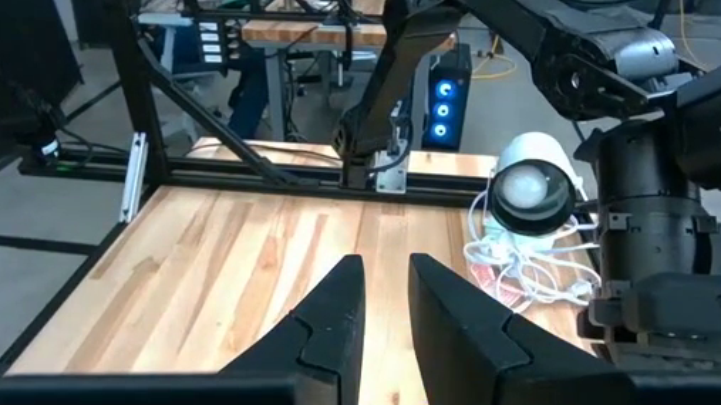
Prompt: Estimate how far the spot at pixel column 0, row 24 lies from the spot at pixel column 242, row 23 in the physical scene.
Response: 205.9 centimetres

Prompt: Give me the depth of the spot at pixel column 140, row 23.
Response: 72.3 centimetres

Prompt: In this picture, how far from the camera is the spot at pixel column 242, row 23?
Response: 192.4 centimetres

Prompt: Does the spot at pixel column 73, row 81 lie beyond 850 centimetres of the camera?
Response: no

Prompt: distance camera the spot at pixel column 579, row 378
Response: 4.5 centimetres

Prompt: depth of the spot at pixel column 88, row 270
Response: 67.9 centimetres

